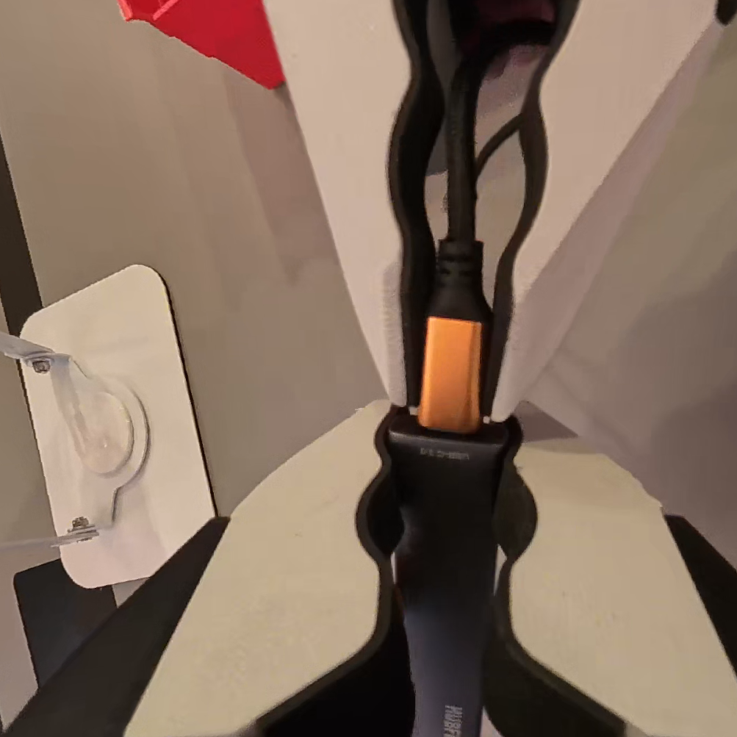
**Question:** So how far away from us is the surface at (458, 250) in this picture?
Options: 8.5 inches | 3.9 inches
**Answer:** 3.9 inches

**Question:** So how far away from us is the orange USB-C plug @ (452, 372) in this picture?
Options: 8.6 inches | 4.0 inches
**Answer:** 4.0 inches

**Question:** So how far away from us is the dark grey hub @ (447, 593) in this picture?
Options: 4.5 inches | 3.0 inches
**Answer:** 4.5 inches

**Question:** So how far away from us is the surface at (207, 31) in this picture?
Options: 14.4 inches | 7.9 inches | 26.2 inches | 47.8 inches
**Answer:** 14.4 inches

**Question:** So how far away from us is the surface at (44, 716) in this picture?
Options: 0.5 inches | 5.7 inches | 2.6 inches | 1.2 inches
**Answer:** 2.6 inches

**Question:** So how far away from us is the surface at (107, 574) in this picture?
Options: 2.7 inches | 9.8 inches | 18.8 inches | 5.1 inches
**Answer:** 18.8 inches

